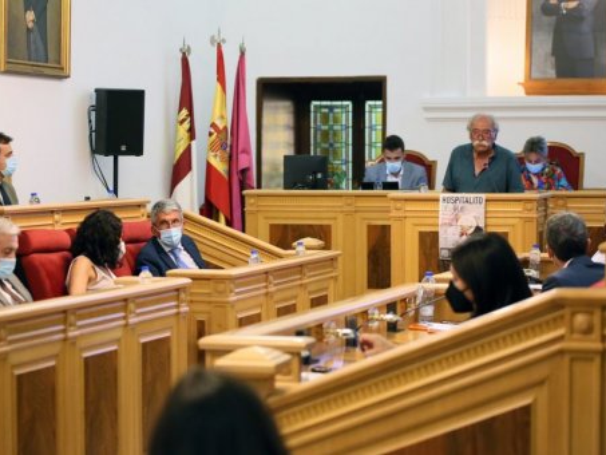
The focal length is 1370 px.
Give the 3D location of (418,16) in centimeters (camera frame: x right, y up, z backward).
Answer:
(120, 219, -1427)

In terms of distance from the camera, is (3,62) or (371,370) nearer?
(371,370)

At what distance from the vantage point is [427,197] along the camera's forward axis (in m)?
9.15

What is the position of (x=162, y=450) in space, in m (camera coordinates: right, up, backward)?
(-0.17, -0.27, -1.68)

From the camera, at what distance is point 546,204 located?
957cm

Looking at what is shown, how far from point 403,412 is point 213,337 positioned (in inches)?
22.3

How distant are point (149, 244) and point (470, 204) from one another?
2277 mm

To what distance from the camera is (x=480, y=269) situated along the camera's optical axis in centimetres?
428

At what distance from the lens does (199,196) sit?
46.7ft

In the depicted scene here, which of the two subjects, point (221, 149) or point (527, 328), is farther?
point (221, 149)

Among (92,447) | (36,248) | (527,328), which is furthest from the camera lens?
(36,248)

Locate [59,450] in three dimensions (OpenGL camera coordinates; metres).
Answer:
(-0.93, -0.85, -5.20)

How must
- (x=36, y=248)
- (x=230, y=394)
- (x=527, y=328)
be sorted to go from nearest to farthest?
(x=230, y=394)
(x=527, y=328)
(x=36, y=248)

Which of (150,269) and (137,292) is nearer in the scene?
(137,292)

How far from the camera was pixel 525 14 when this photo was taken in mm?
14509

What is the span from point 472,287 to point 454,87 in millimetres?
10074

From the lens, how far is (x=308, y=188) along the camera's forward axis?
465 inches

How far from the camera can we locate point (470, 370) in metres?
3.38

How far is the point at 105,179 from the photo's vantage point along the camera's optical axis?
39.6 ft

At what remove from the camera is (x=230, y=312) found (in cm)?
707

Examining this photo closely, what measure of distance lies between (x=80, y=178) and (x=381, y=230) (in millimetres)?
2723

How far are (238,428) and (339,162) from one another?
44.6 feet

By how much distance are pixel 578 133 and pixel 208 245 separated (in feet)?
19.2
